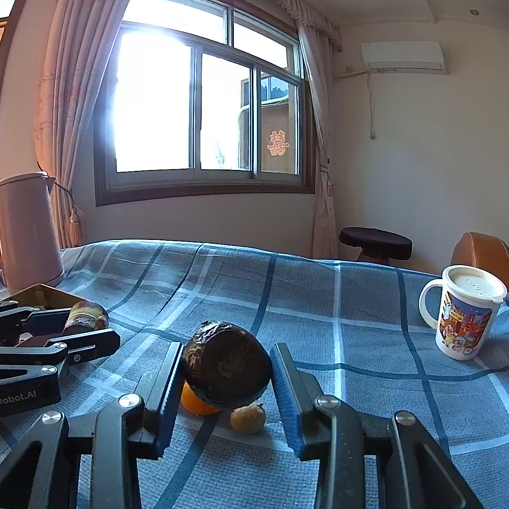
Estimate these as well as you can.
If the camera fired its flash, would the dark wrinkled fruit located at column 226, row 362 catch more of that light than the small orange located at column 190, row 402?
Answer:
Yes.
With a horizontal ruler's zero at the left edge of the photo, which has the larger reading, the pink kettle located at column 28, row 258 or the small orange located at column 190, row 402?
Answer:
The small orange.
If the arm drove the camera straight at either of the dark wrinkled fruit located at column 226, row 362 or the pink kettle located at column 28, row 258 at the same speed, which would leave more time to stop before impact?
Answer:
The pink kettle.
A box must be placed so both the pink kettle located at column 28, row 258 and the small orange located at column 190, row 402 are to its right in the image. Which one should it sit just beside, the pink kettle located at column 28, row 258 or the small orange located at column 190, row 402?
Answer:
The pink kettle.
